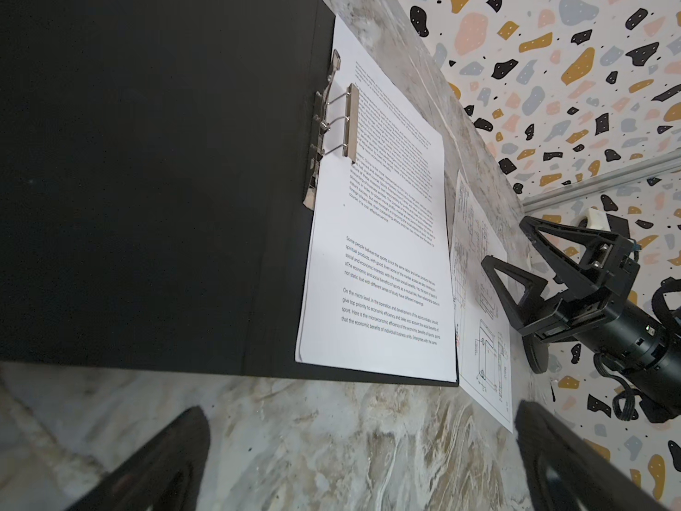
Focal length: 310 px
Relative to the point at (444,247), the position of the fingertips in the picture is lower.
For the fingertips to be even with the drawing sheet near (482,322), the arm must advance 0.27m.
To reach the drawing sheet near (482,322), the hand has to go right.
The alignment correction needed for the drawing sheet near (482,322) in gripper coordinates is 0.17m right and 0.19m down.
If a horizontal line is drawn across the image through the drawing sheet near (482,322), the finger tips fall below it.
